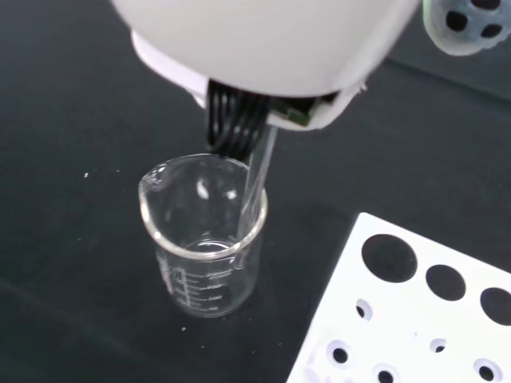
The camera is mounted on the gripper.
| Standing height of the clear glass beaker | 97mm |
